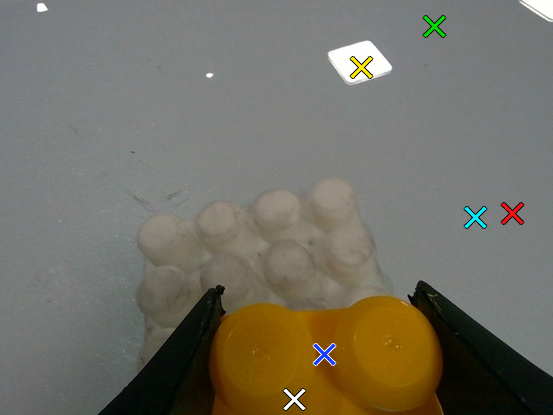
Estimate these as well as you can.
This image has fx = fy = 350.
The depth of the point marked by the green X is 30 cm.
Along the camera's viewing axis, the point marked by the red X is 20 cm out.
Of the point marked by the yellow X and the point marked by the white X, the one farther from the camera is the point marked by the yellow X.
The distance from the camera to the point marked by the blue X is 9 cm.
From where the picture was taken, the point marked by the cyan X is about 20 cm away.
